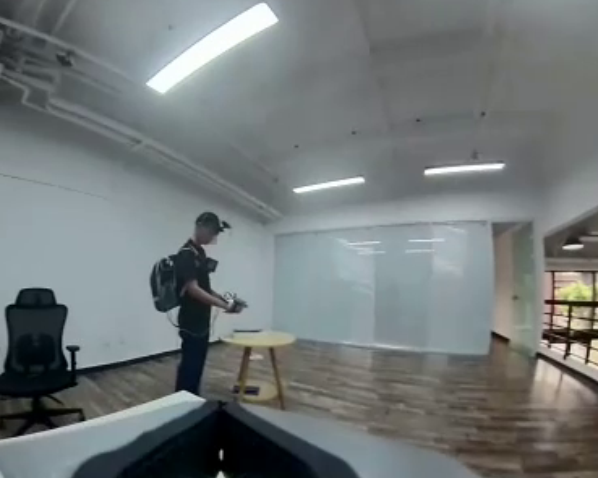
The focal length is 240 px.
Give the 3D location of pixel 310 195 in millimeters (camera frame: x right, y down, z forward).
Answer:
(244, -904, 5283)

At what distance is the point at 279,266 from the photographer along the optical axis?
205.20 inches

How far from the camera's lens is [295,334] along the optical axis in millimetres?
4764

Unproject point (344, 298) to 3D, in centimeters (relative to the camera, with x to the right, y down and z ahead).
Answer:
(86.9, 108.8, 462.8)

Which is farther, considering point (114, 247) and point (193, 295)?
point (114, 247)

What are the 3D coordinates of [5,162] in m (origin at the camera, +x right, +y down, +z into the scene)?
(-2.410, -0.841, 1.162)

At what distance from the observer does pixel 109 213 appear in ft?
7.10

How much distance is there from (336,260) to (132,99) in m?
4.13

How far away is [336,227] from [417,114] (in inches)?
93.74

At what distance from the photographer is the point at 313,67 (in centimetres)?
269.2

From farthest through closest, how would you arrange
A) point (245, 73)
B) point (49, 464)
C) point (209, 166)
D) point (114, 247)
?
point (209, 166) > point (245, 73) > point (114, 247) > point (49, 464)

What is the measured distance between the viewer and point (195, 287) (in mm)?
1476

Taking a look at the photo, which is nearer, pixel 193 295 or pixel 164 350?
pixel 193 295

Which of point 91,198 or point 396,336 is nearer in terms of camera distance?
point 91,198

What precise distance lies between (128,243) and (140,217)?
0.36 meters

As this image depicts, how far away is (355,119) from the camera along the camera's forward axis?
12.023 feet

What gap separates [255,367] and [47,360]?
2.29 meters

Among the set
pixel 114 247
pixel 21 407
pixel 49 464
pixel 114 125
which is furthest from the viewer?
pixel 114 247

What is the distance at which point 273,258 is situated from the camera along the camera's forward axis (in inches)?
209.67

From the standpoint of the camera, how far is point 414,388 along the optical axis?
2.35 meters

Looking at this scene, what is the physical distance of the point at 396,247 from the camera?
452.3 centimetres

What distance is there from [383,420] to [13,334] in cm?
284.1

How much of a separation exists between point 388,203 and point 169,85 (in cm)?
403.7
